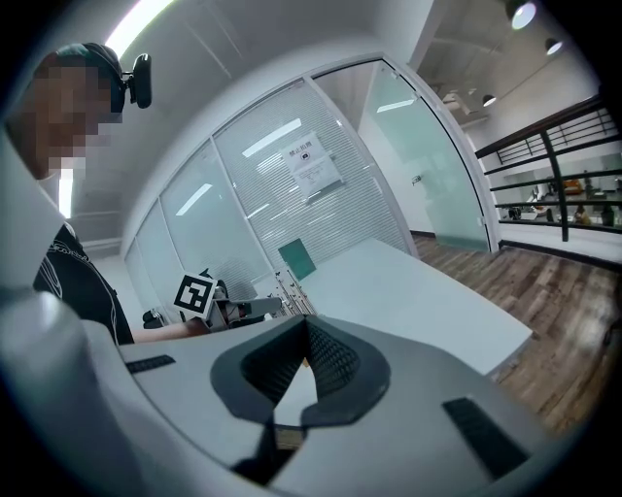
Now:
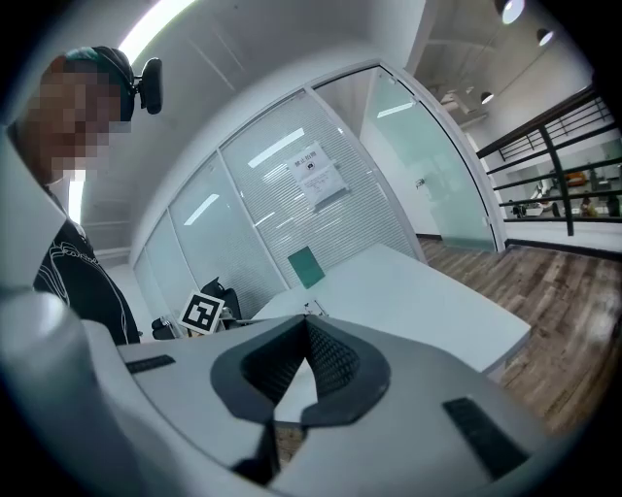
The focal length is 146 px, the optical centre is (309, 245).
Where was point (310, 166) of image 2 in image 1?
[305, 156]
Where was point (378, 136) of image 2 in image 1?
[376, 131]
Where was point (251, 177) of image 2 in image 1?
[245, 167]
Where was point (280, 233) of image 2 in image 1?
[272, 225]
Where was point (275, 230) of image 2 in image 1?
[267, 222]
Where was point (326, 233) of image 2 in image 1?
[319, 226]
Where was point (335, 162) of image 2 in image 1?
[331, 153]
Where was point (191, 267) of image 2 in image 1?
[182, 258]
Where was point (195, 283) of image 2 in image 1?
hidden
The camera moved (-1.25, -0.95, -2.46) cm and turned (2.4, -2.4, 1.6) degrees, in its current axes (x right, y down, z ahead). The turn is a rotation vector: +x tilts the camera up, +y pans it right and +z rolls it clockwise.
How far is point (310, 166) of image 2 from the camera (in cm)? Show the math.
Same point in image 1: (305, 156)
Lens distortion: too large to triangulate
Estimated depth ~ 111.7 cm
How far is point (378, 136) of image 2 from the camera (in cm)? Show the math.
Same point in image 1: (376, 131)
Lens distortion: too large to triangulate
Estimated depth ~ 187.8 cm
